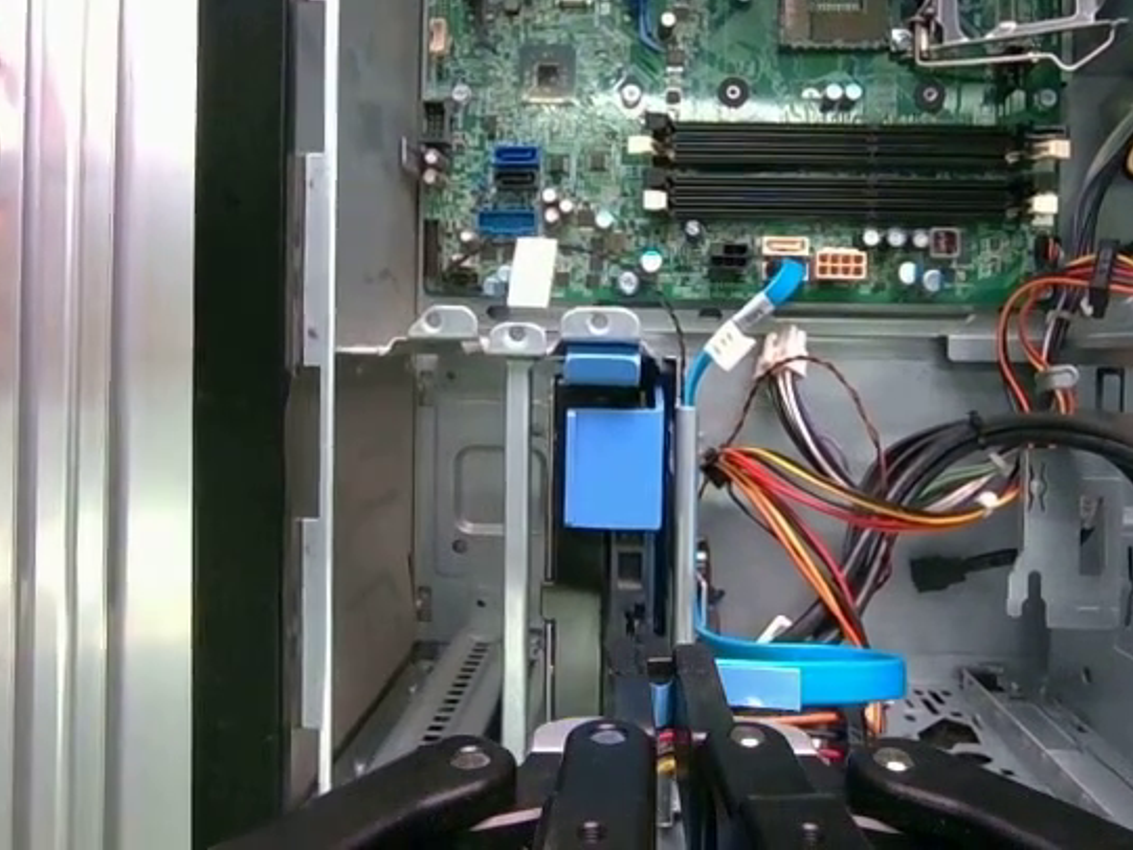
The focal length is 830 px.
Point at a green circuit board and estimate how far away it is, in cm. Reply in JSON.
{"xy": [551, 65], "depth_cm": 32.2}
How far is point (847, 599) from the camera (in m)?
0.262
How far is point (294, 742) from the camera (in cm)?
17.3
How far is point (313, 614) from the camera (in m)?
0.175
